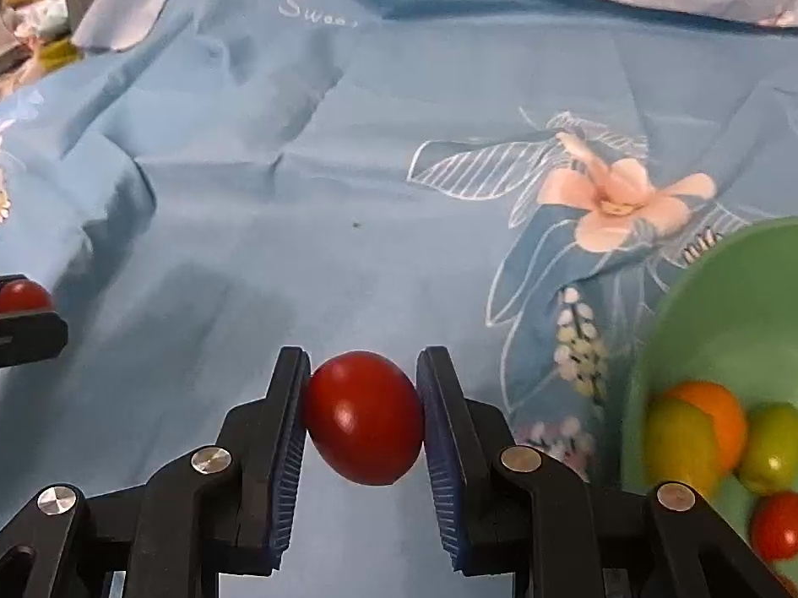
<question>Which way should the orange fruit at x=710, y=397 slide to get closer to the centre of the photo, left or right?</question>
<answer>left</answer>
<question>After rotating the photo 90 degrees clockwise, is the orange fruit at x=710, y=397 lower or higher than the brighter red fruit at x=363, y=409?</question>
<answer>lower</answer>
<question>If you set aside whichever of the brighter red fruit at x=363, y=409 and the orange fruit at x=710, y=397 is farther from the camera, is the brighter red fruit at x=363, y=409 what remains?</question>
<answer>yes</answer>
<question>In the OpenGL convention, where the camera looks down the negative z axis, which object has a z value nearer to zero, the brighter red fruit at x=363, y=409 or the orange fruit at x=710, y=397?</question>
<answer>the brighter red fruit</answer>
